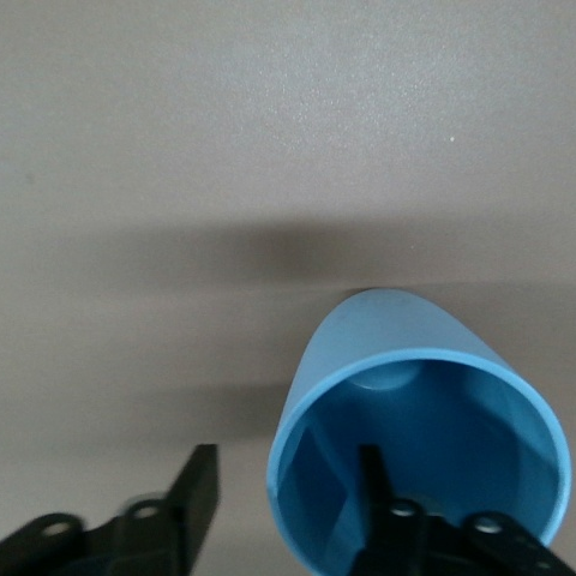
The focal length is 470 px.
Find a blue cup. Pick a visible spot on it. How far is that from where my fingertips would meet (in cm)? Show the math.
Where the fingertips would meet: pixel (286, 469), depth ≈ 16.4 cm
Blue cup: pixel (393, 375), depth ≈ 22.4 cm
Forward = object depth − fingertip depth = 22.4 − 16.4 = 6.0 cm
Right of the fingertips ≈ 4.7 cm
Down from the fingertips ≈ -2.3 cm
Straight-line distance = √(forward² + right² + down²) = √(6.0² + 4.7² + (-2.3)²) = 8.0 cm
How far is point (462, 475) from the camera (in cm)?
16.6
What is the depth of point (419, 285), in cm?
21.1
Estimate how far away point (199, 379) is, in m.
0.228
